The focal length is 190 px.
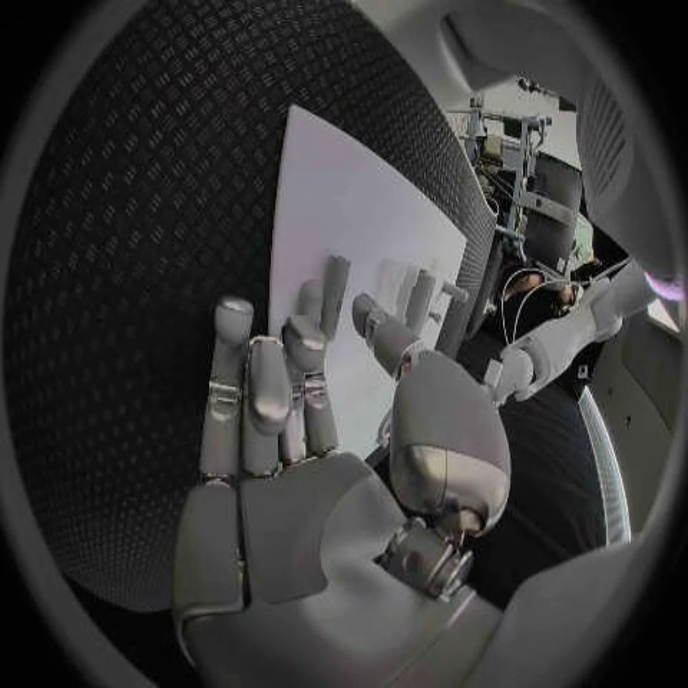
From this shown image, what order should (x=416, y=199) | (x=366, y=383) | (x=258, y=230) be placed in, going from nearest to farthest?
(x=258, y=230)
(x=416, y=199)
(x=366, y=383)

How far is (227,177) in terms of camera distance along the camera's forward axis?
0.248 feet

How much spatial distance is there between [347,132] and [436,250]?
0.19 m

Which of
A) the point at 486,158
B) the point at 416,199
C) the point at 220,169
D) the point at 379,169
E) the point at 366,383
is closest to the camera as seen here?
the point at 220,169

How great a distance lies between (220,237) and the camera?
0.282 ft

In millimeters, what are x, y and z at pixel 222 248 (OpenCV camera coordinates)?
(-63, -41, 89)

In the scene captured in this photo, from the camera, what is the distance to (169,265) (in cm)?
7.3

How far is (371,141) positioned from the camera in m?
0.12

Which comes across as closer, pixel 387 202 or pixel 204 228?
pixel 204 228

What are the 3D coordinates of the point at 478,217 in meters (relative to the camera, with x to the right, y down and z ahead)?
(0.324, -0.234, 0.343)

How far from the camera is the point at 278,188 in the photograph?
9.3 cm

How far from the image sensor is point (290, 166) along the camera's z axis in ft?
0.30

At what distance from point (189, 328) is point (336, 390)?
14.5cm

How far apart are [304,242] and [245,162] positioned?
54 millimetres

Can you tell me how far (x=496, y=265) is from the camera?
1.10m

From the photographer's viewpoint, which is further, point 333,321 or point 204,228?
point 333,321

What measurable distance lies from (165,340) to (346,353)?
0.15 meters

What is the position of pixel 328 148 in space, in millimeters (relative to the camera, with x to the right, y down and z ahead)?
(-6, -100, 100)

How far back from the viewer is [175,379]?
94mm

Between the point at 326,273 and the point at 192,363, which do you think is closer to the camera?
the point at 192,363

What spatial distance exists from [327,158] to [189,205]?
85 mm

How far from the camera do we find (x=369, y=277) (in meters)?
0.17

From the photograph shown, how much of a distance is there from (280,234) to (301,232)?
15 mm
